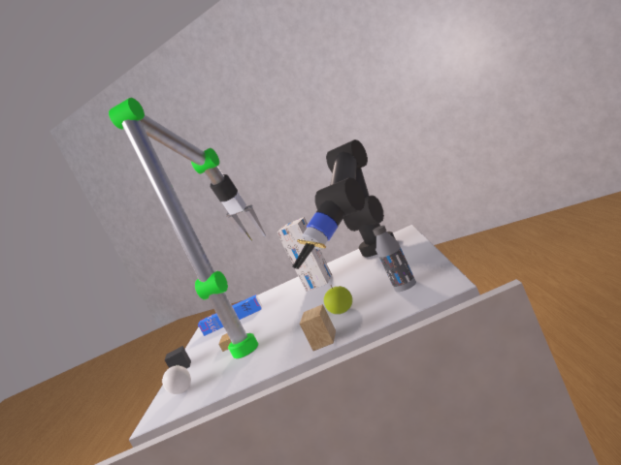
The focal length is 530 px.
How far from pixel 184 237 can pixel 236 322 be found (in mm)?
246

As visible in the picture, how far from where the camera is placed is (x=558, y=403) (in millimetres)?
782

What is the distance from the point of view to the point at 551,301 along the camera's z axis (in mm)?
2538

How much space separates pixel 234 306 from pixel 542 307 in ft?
5.202

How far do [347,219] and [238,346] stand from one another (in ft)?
1.870

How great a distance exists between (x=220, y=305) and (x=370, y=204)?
0.589m

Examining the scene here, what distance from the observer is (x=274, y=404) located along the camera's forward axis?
0.789 meters

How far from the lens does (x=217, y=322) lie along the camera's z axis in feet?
5.519

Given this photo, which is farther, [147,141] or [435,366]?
[147,141]

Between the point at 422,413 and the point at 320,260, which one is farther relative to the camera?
the point at 320,260

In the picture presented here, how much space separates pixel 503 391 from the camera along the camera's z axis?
0.780 metres

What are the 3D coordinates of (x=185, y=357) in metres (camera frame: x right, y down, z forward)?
(-0.341, 0.343, 1.456)

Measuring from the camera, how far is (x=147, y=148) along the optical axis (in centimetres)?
127.3

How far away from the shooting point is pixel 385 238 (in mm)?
1241

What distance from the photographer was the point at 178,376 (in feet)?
4.137

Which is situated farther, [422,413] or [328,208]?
[328,208]

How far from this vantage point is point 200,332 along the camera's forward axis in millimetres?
1756

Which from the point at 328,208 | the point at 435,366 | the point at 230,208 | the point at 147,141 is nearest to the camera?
the point at 435,366

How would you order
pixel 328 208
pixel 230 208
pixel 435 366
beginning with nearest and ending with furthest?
pixel 435 366
pixel 328 208
pixel 230 208

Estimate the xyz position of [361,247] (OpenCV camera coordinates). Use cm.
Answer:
(16.2, 4.8, 169.5)

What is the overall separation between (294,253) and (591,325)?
4.551 feet

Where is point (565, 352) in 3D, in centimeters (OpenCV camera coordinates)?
(100.9, 47.5, 211.0)

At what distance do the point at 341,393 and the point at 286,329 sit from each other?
60.3 centimetres
